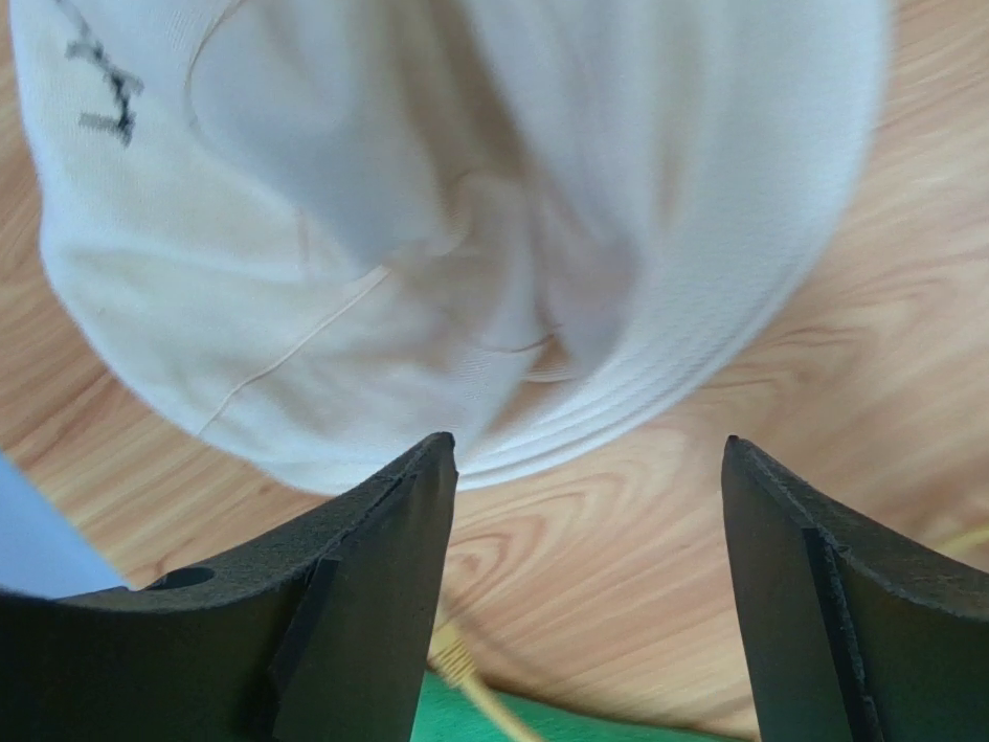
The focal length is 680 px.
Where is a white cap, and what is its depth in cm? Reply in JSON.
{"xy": [431, 209], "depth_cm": 15.6}
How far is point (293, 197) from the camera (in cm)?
15.0
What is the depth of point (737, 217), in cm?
21.9
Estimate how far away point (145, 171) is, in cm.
16.6
